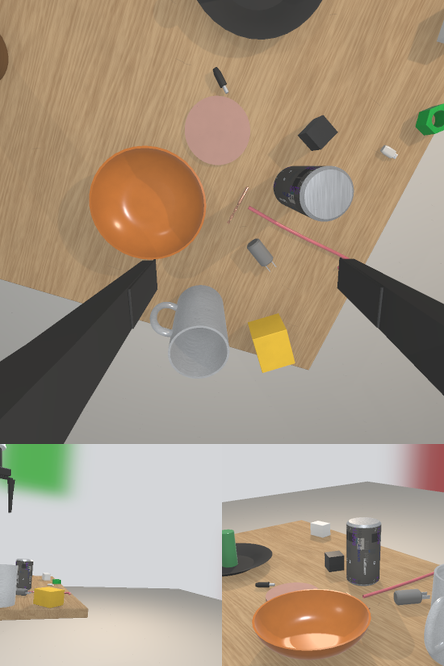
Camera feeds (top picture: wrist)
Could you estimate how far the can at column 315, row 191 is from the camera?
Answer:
28.9cm.
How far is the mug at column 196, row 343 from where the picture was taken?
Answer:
40.6cm.
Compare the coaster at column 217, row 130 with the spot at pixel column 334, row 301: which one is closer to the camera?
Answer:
The coaster at column 217, row 130.
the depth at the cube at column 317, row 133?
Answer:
36.1cm.
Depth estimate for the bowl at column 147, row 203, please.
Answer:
39.5cm.
